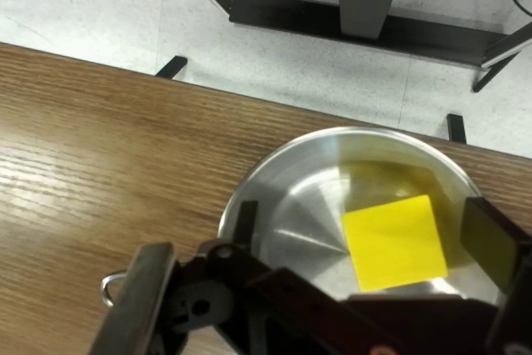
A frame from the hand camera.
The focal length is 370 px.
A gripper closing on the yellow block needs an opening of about 0.041 metres.
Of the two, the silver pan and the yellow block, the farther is the silver pan.
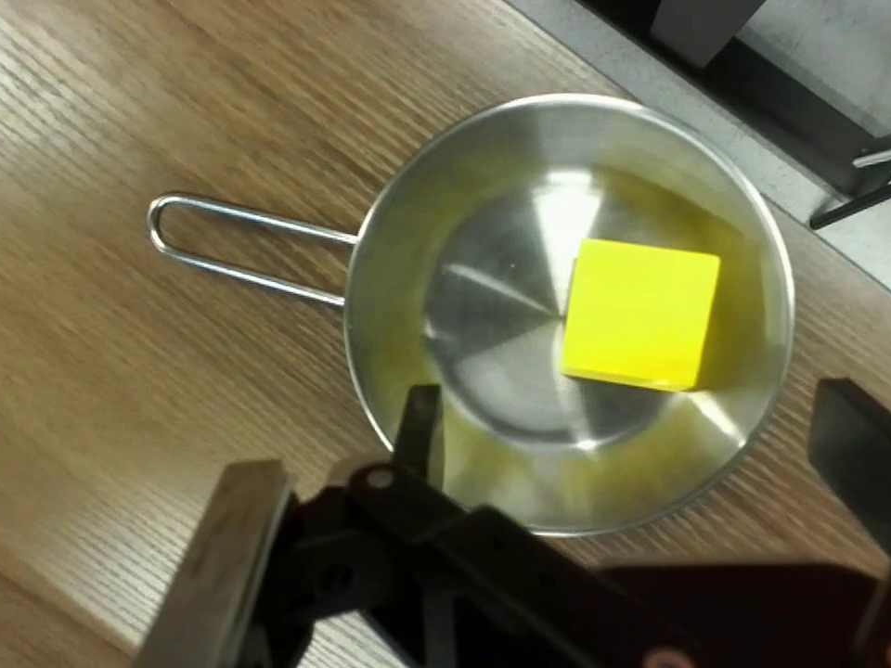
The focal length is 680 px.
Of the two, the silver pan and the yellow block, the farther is the silver pan.
